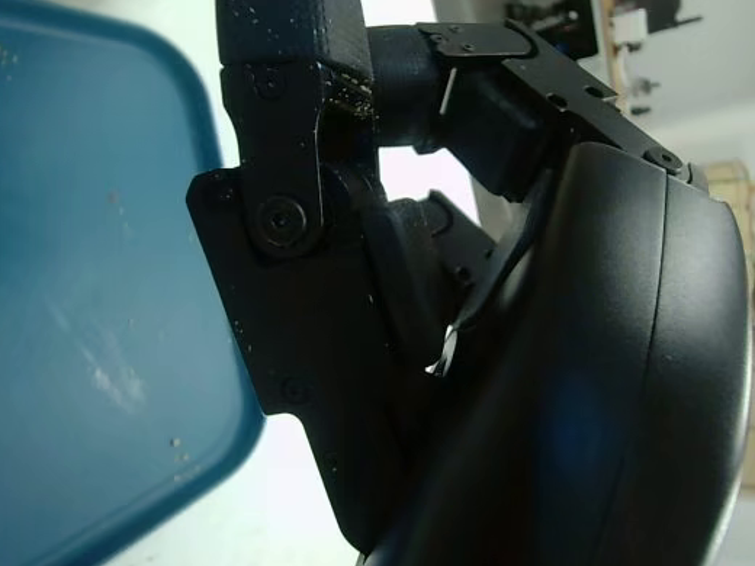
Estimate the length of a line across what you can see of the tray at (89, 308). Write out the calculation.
Real size ~ 25.1 cm
Opposite edges: (125, 23), (125, 546)
Size in the image = 546 - 23 = 523 px
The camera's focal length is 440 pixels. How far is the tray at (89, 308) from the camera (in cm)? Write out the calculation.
Depth = focal length * real size / size in the image = 440 * 25.1 / 523 = 21.1 cm
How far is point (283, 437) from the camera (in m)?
0.285
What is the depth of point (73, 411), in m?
0.189
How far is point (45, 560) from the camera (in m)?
0.175
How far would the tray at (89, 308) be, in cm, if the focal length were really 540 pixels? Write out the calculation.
Depth = focal length * real size / size in the image = 540 * 25.1 / 523 = 25.9 cm
